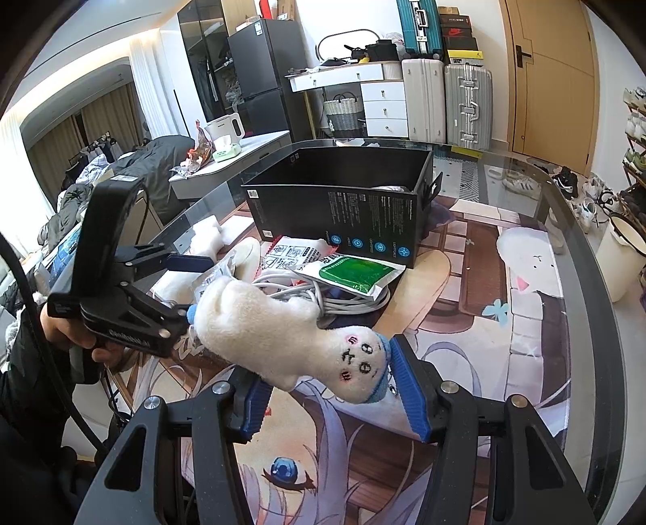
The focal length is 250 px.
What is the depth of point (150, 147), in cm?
152.6
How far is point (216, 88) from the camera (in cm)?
193.5
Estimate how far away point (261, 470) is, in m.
0.115
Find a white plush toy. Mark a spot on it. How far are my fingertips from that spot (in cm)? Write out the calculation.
Where the fingertips would meet: pixel (337, 347), depth ≈ 12.9 cm
White plush toy: pixel (283, 327), depth ≈ 8.8 cm
Ahead = object depth - fingertip depth = 8.8 - 12.9 = -4.1 cm
Right of the fingertips ≈ -2.0 cm
Down from the fingertips ≈ -1.9 cm
Straight-line distance = sqrt(ahead^2 + right^2 + down^2) = sqrt((-4.1)^2 + (-2.0)^2 + (-1.9)^2) = 4.9 cm
